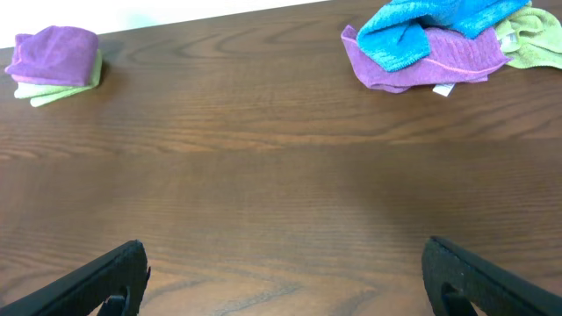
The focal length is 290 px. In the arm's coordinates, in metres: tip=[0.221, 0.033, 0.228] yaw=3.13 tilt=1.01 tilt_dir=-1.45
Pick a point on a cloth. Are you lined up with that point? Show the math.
Cloth: pixel (392, 40)
Where the gripper would land, going straight down: (326, 313)
Offset right in the picture: about 0.116 m
Offset up in the picture: about 0.311 m
Picture right, in the arm's axes = (cos(yaw), sin(yaw)) = (cos(3.13), sin(3.13)) = (-1.000, 0.012)
Picture up, in the arm's axes = (-sin(yaw), cos(yaw)) = (-0.012, -1.000)
Move = offset right * picture right + offset up * picture up = 0.116 * (-1.000, 0.012) + 0.311 * (-0.012, -1.000) = (-0.120, -0.310) m
Goal = tip + move = (0.221, 0.033) + (-0.120, -0.310) = (0.101, -0.277) m
Length of the move = sqrt((-0.120)^2 + (-0.310)^2) = 0.332 m
Lined up (within 0.02 m)? 0.332 >= 0.02, so no
